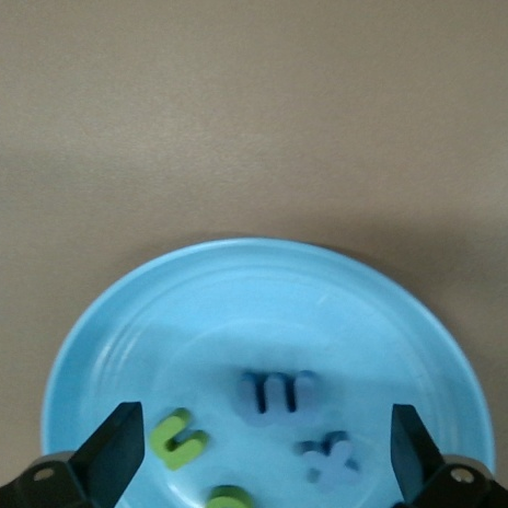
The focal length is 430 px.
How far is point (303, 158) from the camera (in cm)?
19.1
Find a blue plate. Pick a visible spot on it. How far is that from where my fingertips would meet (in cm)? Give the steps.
Where the fingertips would meet: at (266, 427), depth ≈ 16.4 cm
Blue plate: at (216, 311), depth ≈ 19.9 cm
Ahead = object depth - fingertip depth = 19.9 - 16.4 = 3.5 cm
Right of the fingertips ≈ -2.6 cm
Down from the fingertips ≈ -4.2 cm
Distance = √(ahead² + right² + down²) = √(3.5² + (-2.6)² + (-4.2)²) = 6.1 cm
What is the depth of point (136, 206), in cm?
20.1
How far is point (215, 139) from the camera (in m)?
0.19
